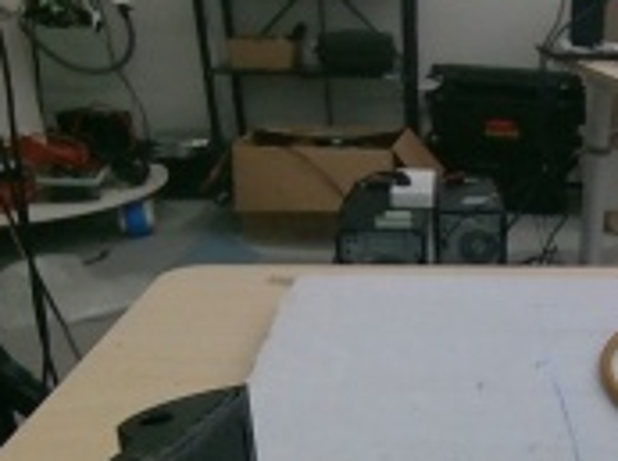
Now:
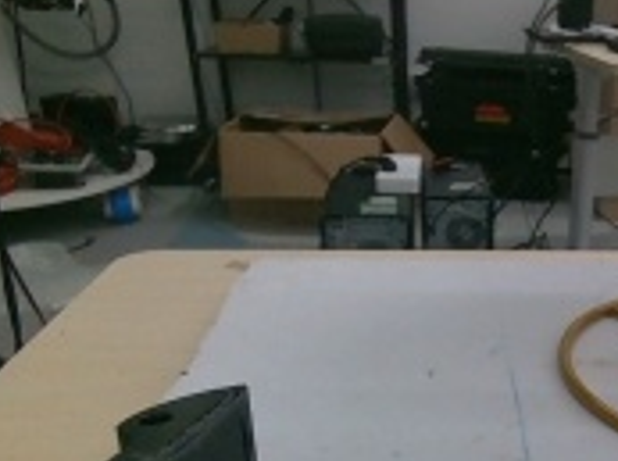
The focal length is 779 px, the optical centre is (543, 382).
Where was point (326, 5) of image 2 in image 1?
[339, 22]
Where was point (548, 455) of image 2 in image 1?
out of view
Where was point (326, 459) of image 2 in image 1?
out of view
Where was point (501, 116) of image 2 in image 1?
[511, 130]
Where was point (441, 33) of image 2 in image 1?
[452, 50]
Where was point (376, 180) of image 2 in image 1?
[391, 194]
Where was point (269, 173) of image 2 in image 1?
[282, 187]
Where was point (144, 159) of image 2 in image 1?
[158, 173]
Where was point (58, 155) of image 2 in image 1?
[75, 169]
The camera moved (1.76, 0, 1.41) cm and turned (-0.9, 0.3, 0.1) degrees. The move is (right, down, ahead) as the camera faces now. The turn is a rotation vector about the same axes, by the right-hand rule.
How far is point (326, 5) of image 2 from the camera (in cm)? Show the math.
In image 1: (339, 22)
Lens distortion: small
Without the rotation = (339, 22) rotated by (0.9, -0.3, -0.1) degrees = (332, 7)
Shift in x = 332 - 326 = 6 px, too small to triangulate
Depth by eye: about 290.1 cm
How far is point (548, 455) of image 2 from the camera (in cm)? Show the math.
In image 1: out of view, so can't triangulate
Depth by eye: about 27.2 cm
